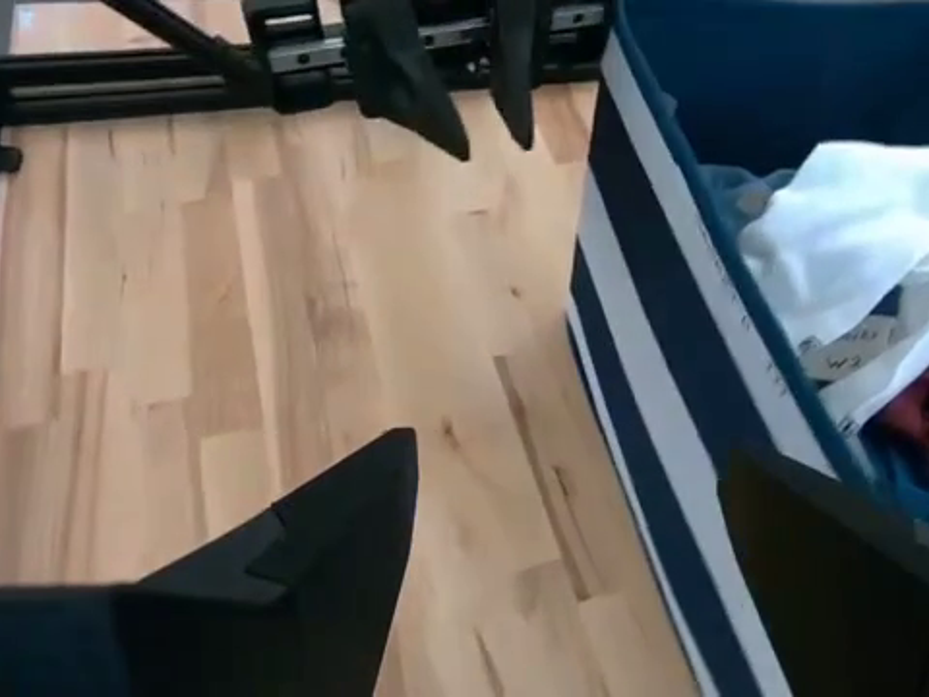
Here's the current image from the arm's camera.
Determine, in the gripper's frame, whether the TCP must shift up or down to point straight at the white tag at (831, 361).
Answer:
down
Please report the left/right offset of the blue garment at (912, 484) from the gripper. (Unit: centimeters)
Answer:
right: 18.7 cm
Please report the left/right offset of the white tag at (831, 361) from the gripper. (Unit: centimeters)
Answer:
right: 13.8 cm
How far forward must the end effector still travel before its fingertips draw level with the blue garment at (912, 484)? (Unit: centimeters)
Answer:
17.0 cm
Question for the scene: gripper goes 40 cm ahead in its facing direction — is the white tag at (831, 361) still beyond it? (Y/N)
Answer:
N
